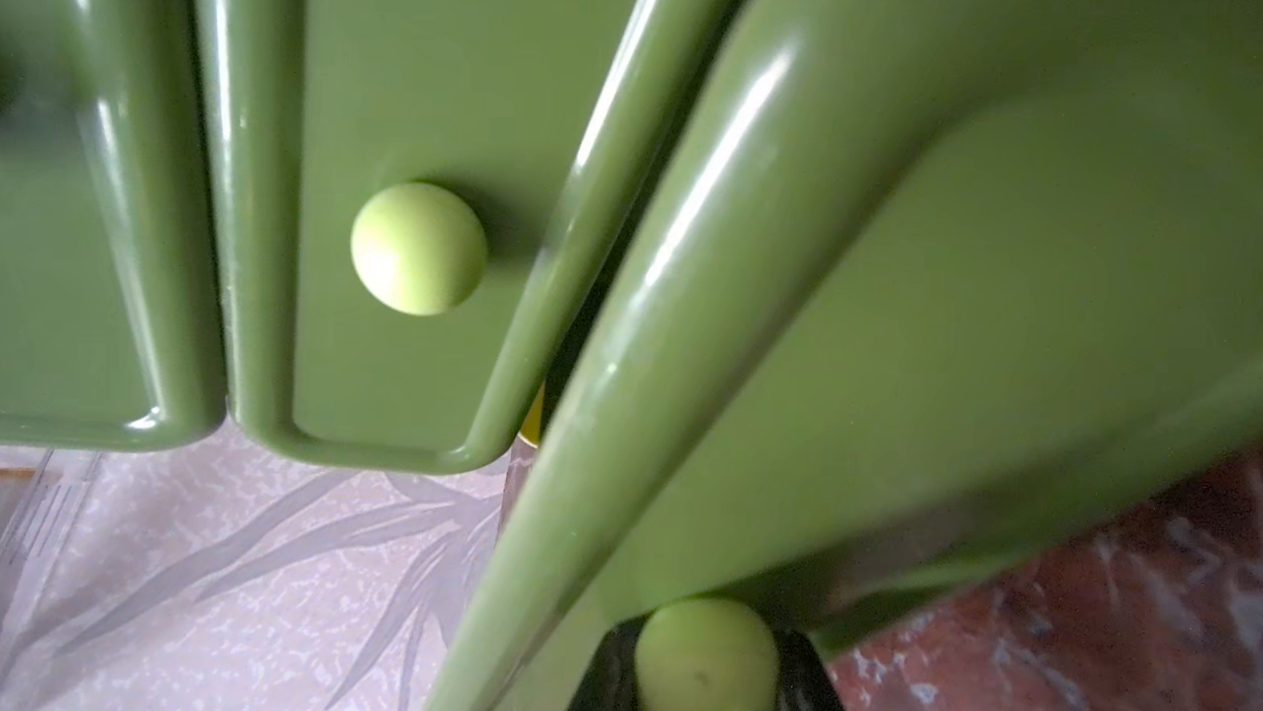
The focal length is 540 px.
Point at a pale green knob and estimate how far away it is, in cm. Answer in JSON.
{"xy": [417, 232], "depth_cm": 10.1}
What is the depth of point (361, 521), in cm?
54.3
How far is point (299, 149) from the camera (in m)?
0.10
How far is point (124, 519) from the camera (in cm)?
46.3
